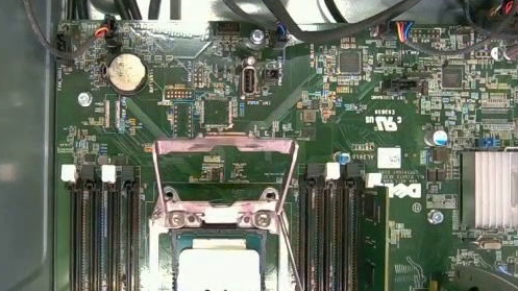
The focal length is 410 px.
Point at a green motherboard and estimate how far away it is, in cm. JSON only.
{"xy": [349, 138], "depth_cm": 23.0}
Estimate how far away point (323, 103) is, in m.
0.230
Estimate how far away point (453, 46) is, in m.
0.232
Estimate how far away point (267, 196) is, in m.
0.229
